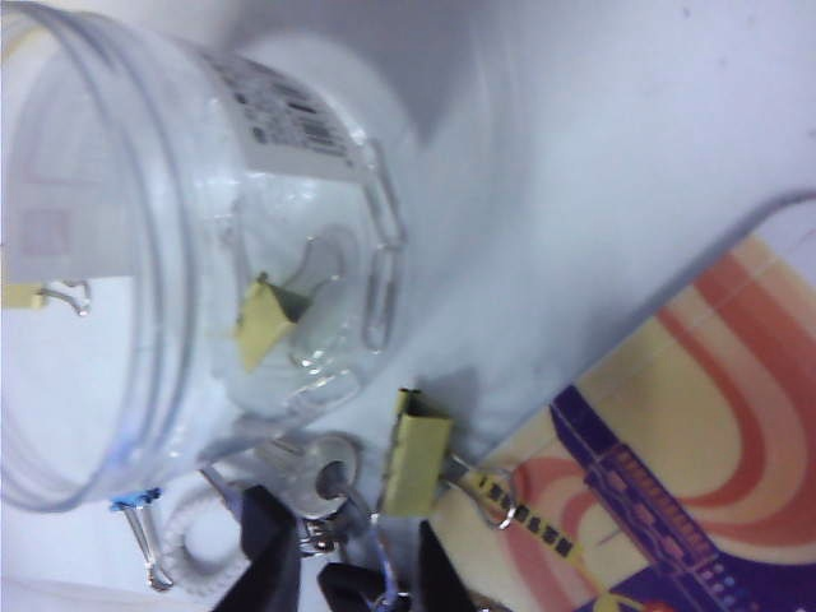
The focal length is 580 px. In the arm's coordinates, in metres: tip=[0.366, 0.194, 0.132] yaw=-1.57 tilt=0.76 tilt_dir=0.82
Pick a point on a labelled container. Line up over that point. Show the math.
Labelled container: pixel (182, 179)
Going straight down, the gripper lands at: (487, 461)
Gap right in the picture ≈ -0.025 m
Gap up in the picture ≈ 0.057 m
Picture right, in the arm's axes = (cos(yaw), sin(yaw)) = (cos(-1.57), sin(-1.57)) = (0.001, -1.000)
Picture up, in the arm's axes = (-sin(yaw), cos(yaw)) = (1.000, 0.001)
Move = gap right × picture right + gap up × picture up = -0.025 × (0.001, -1.000) + 0.057 × (1.000, 0.001) = (0.057, 0.025) m
New position = tip + move = (0.366, 0.194) + (0.057, 0.025) = (0.423, 0.219) m
Distance to move = √(0.057² + 0.025²) = 0.062 m
Lined up before the move (within 0.02 m)? 0.062 ≥ 0.02, so no
